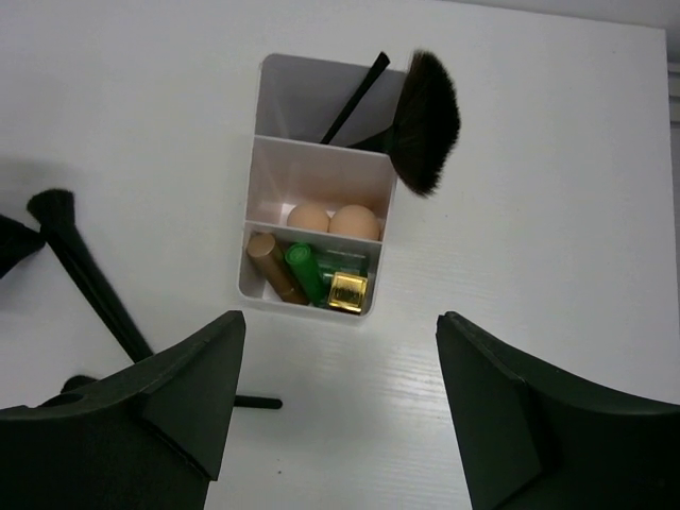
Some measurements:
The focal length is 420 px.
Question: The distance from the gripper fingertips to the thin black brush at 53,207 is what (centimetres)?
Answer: Approximately 34.4 centimeters

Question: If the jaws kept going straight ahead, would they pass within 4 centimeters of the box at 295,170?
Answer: No

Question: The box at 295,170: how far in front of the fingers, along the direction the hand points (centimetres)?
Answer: Approximately 16.2 centimeters

